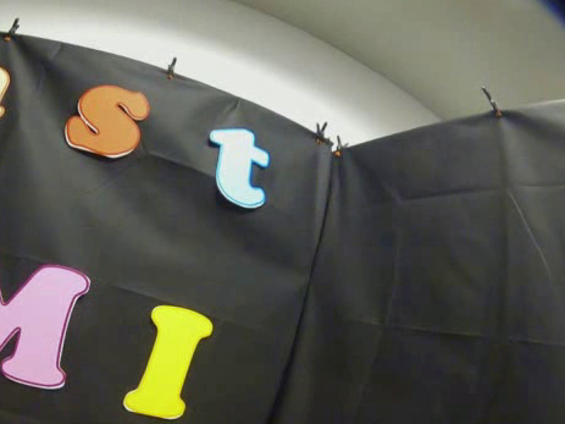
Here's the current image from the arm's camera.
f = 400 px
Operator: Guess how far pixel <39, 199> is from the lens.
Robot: 30.7 in
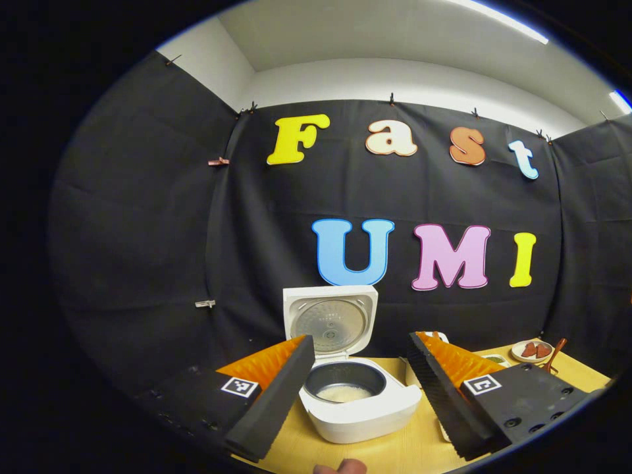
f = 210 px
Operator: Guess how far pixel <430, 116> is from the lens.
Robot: 30.5 in
